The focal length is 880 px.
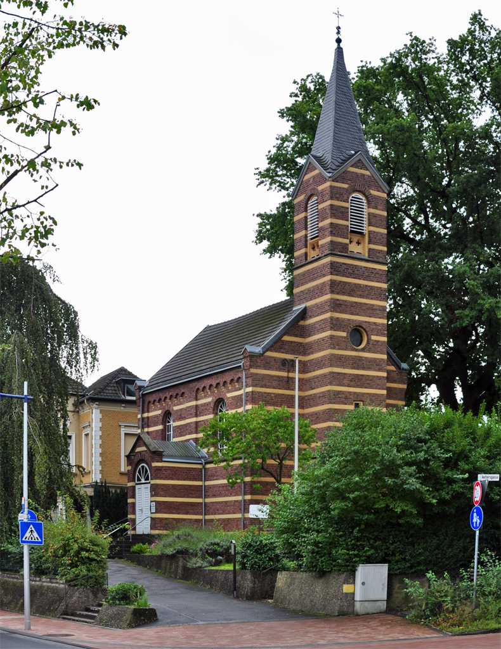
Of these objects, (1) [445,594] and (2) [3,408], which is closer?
(1) [445,594]

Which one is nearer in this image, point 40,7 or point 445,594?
point 40,7

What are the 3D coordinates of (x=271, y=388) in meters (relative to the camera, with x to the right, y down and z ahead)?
(0.91, 2.77, 37.69)

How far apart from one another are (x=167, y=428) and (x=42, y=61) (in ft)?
107

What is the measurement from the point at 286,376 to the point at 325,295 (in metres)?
3.93

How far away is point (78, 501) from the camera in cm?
3012

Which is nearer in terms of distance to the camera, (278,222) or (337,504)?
(337,504)

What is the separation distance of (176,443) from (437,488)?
68.3 ft

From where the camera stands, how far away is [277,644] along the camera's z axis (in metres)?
18.2

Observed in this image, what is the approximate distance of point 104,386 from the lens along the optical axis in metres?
53.4

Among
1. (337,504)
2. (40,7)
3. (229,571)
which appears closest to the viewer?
(40,7)

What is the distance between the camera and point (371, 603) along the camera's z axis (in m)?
22.1

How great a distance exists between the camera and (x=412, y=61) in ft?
140

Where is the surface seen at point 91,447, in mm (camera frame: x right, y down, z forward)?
(-9420, 7314, 51938)

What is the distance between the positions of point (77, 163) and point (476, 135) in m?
29.9

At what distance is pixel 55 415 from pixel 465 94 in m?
25.5

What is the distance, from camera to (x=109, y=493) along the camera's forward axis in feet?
149

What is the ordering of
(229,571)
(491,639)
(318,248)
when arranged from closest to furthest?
(491,639) → (229,571) → (318,248)

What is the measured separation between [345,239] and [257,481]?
11.1 metres

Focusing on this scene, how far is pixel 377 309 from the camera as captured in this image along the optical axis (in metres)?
38.3

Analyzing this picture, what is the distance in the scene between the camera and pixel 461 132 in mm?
39500

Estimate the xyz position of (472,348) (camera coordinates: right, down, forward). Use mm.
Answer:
(10508, 1154, 41406)

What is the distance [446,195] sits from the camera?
42.3 m
